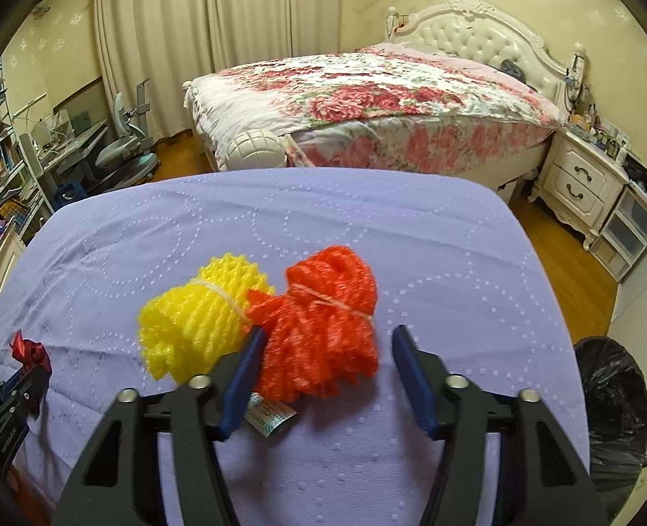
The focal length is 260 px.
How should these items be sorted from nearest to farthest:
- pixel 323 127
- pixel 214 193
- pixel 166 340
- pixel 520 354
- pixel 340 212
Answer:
pixel 166 340, pixel 520 354, pixel 340 212, pixel 214 193, pixel 323 127

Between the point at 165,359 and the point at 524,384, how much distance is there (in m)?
0.189

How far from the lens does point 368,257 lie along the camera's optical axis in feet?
0.591

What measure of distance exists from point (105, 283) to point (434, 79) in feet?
3.459

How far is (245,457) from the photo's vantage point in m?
0.100

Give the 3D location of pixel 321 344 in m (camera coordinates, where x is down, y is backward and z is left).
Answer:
(0.033, -0.102, 0.001)

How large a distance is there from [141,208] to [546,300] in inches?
15.86

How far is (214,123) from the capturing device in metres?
0.454

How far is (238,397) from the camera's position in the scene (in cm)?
7.3

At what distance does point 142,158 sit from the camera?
163.4 centimetres

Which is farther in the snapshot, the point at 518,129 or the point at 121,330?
the point at 518,129

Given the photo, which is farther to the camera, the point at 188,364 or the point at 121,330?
the point at 121,330

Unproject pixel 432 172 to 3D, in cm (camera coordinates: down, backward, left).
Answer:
(-24.1, -62.2, -28.8)

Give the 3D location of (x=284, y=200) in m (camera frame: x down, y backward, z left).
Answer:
(-0.056, -0.229, 0.035)

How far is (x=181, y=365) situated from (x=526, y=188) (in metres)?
1.844

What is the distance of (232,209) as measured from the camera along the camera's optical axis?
22.6 cm

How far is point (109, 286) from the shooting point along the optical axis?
0.574ft

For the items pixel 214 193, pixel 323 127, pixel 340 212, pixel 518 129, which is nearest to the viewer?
pixel 340 212

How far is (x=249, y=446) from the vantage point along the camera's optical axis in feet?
0.340

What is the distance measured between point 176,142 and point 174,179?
8.310 ft

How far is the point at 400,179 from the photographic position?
249 millimetres

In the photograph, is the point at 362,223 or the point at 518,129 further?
the point at 518,129

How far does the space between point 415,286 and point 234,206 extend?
170 millimetres
